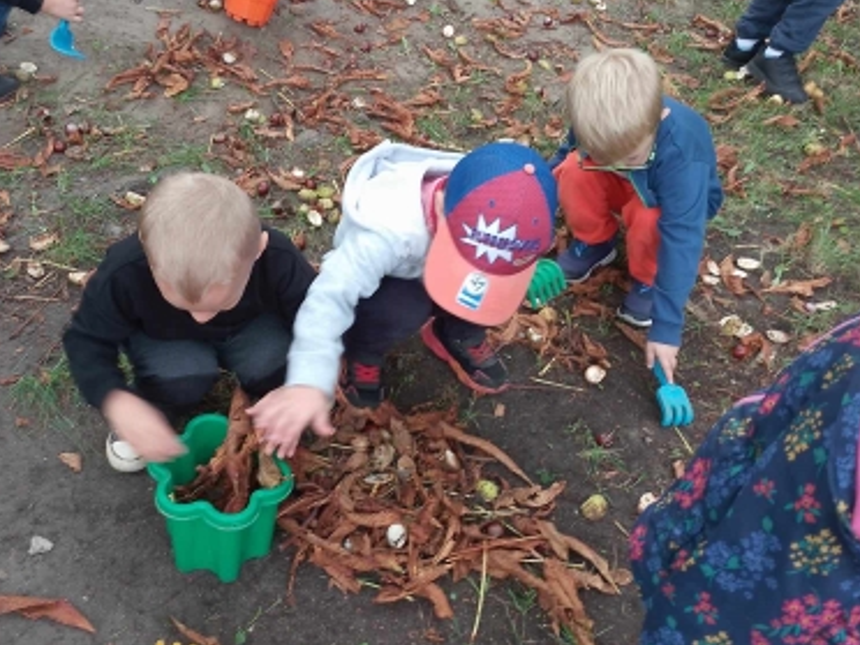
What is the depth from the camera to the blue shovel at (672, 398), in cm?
297.1
